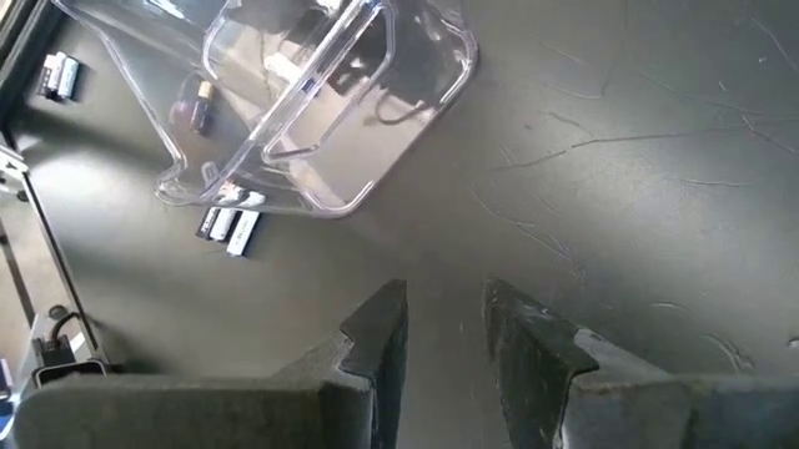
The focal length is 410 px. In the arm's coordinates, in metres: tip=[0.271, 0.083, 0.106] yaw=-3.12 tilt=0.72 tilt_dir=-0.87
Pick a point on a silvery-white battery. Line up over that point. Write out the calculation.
Silvery-white battery: pixel (247, 220)
Where the gripper would land: (530, 301)
Gap right in the image ≈ -0.190 m
Gap up in the image ≈ 0.057 m
Image right, in the arm's axes = (cos(yaw), sin(yaw)) = (cos(-3.12), sin(-3.12)) = (-1.000, -0.022)
Image up, in the arm's axes = (-sin(yaw), cos(yaw)) = (0.022, -1.000)
Move = gap right · image right + gap up · image up = -0.190 · (-1.000, -0.022) + 0.057 · (0.022, -1.000) = (0.191, -0.053) m
New position = tip + move = (0.271, 0.083) + (0.191, -0.053) = (0.462, 0.030) m
Length of the move = √(0.191² + (-0.053)²) = 0.198 m
Lined up already (within 0.02 m)? 0.198 ≥ 0.02, so no
